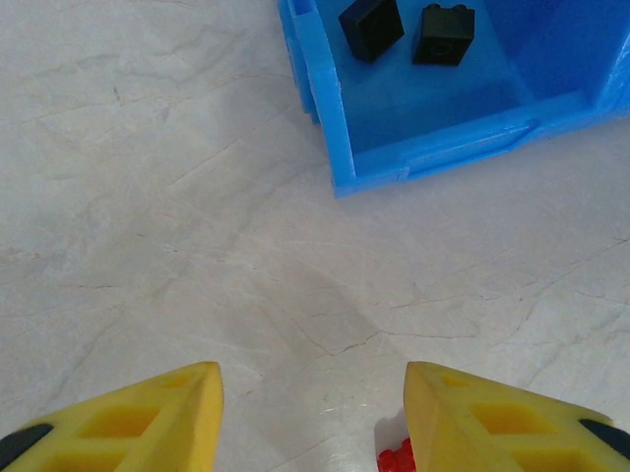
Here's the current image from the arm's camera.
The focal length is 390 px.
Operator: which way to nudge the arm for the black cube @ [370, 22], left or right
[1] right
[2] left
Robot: [1]
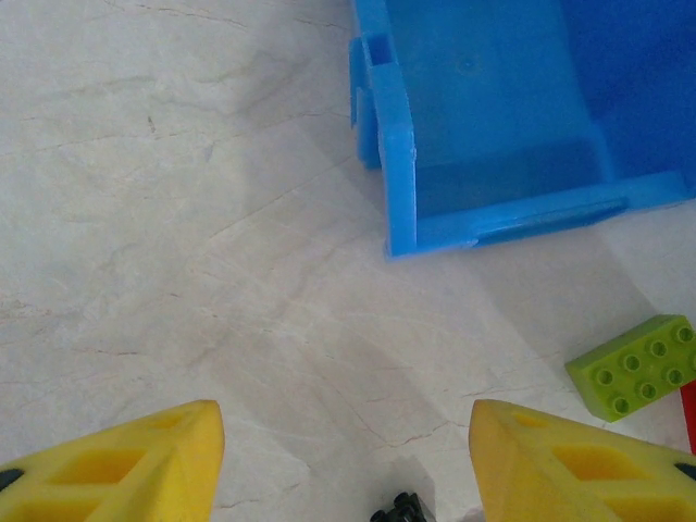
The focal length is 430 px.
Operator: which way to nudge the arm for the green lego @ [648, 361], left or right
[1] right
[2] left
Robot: [1]
